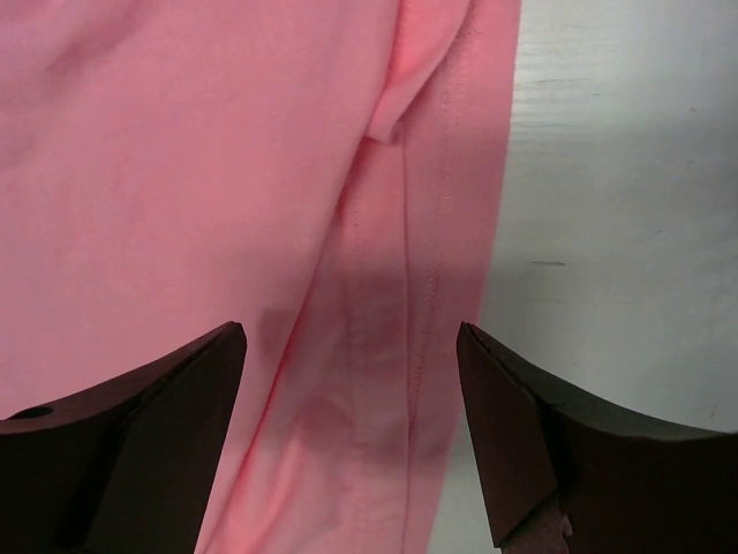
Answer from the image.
the surface at (68, 332) range from camera (millimetres): 193
the surface at (76, 271) range from camera (millimetres): 186
range to the surface at (279, 435) (millimetres): 191
more distant: the surface at (401, 537) or the surface at (581, 352): surface at (401, 537)
straight-line distance the surface at (57, 410) to the surface at (401, 537) (millimetres): 171
estimated 3D distance, the surface at (595, 472) to the surface at (68, 332) (millimetres): 209
the surface at (57, 410) range from camera (millimetres): 77
